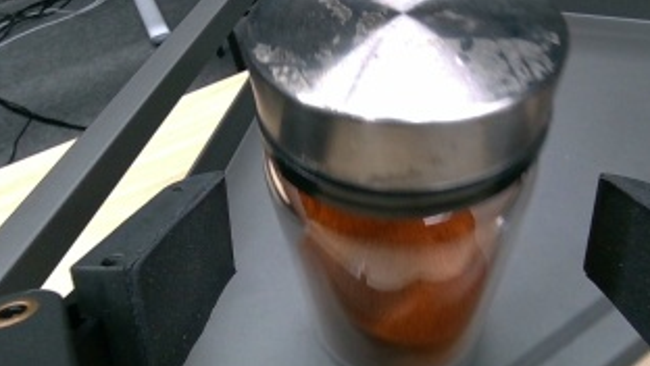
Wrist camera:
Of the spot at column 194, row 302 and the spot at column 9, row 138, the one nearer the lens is the spot at column 194, row 302.
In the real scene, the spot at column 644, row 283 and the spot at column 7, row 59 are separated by 258.6 cm, point to point.
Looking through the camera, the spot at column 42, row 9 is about 240.5 cm away.
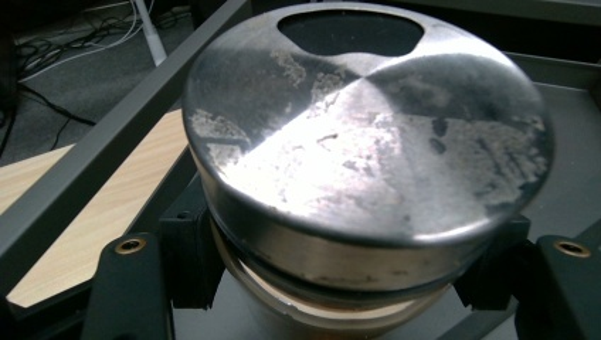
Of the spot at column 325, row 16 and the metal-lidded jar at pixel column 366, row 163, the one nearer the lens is the metal-lidded jar at pixel column 366, row 163.
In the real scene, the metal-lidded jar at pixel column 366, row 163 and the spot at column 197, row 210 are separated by 4.6 cm, point to point.
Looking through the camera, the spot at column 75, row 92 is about 185.8 cm away.
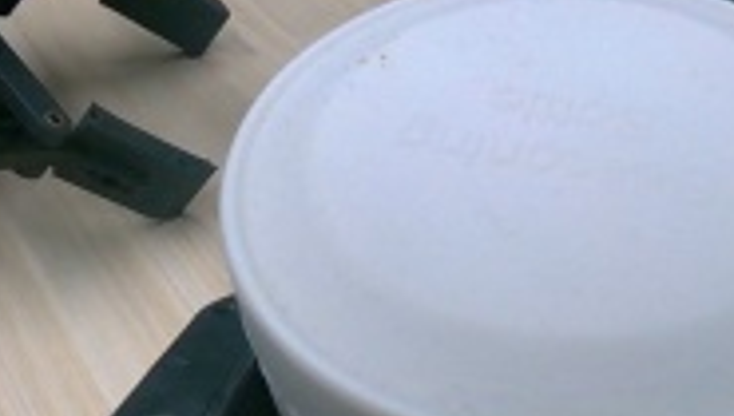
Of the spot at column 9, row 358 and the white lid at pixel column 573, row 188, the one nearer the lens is the white lid at pixel column 573, row 188.
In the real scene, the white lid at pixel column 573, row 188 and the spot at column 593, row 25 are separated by 1.9 cm, point to point.
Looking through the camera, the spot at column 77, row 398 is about 19.8 cm away.
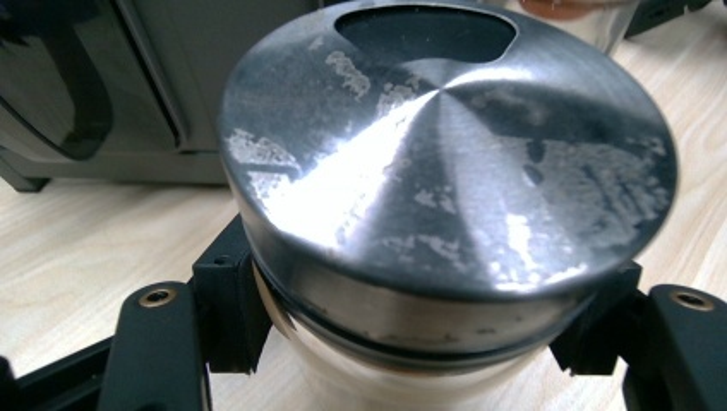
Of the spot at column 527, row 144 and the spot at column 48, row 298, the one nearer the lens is the spot at column 527, row 144.
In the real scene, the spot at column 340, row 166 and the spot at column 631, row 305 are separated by 6.4 cm, point to point.
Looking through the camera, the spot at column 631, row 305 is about 7.2 cm away.
